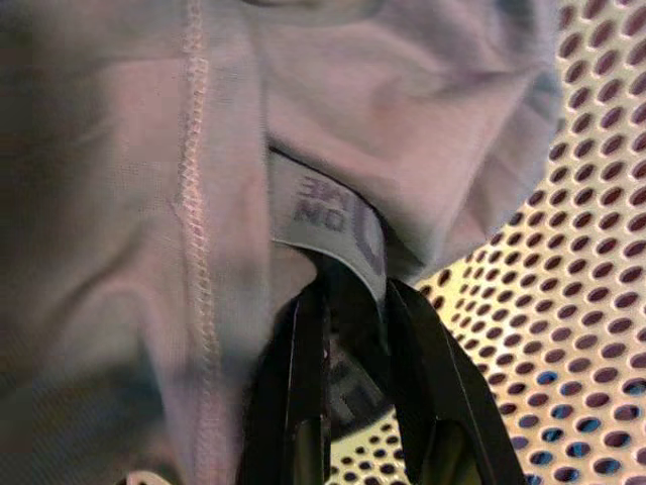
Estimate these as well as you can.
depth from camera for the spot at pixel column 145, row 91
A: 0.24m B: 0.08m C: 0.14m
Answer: B: 0.08m
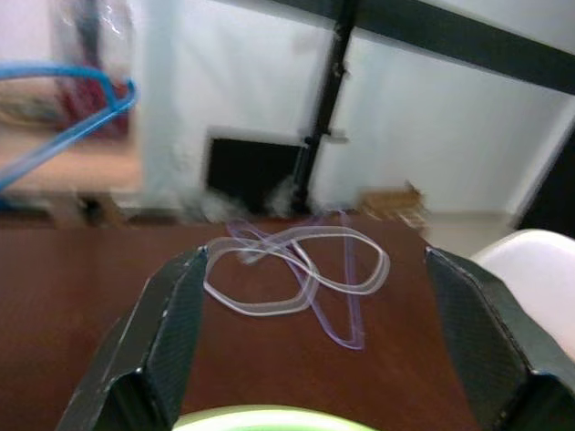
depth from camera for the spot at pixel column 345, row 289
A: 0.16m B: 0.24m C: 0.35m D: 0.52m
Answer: D: 0.52m
